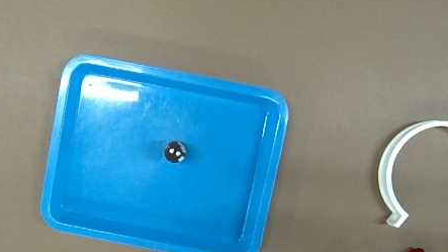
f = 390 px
- Taking depth into account, what's the distance between the capacitor seen at (175,151) and the blue tray seen at (70,197)?
A: 35.6 cm
B: 18.9 cm
C: 66.7 cm
D: 10.1 cm
- B: 18.9 cm
- how wide would u say the blue tray is
A: 33.9 cm
B: 19.5 cm
- A: 33.9 cm
